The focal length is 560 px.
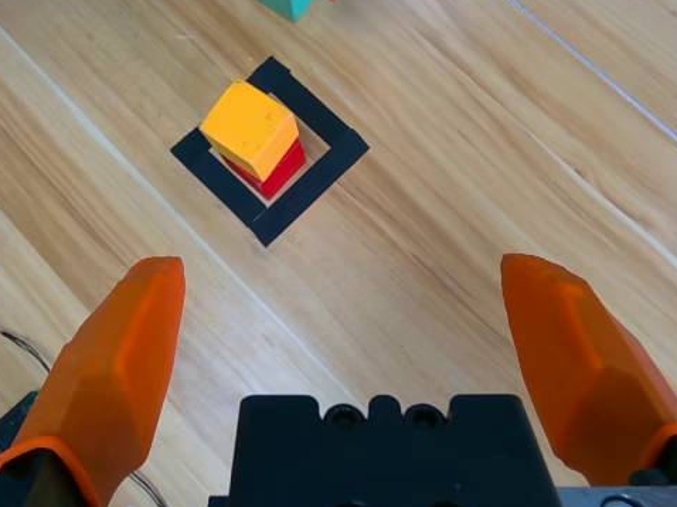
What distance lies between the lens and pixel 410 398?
369mm

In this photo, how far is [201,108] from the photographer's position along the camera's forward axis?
15.89 inches

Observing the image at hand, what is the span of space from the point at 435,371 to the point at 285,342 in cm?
10.2

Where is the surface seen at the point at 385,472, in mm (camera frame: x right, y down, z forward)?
(6, 28, 72)

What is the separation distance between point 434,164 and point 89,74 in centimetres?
26.6

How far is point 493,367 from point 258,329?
0.159 m

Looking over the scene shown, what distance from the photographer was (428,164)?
392mm

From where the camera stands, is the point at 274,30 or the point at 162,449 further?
the point at 274,30

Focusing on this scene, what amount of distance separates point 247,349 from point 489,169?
20.9 cm

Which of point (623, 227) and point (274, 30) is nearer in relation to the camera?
point (623, 227)

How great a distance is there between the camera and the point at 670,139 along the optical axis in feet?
1.280

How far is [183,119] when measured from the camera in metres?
0.403

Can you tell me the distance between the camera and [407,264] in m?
0.382

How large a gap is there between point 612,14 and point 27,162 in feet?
1.456

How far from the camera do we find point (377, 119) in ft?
1.307

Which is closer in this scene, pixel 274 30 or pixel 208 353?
pixel 208 353

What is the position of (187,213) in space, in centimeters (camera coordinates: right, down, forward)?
(-10.7, -2.9, 39.2)

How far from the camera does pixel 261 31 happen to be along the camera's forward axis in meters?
0.411

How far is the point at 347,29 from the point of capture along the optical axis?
0.410m

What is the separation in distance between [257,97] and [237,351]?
0.554ft

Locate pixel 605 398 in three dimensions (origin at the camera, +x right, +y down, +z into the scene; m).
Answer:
(0.049, 0.027, 0.104)
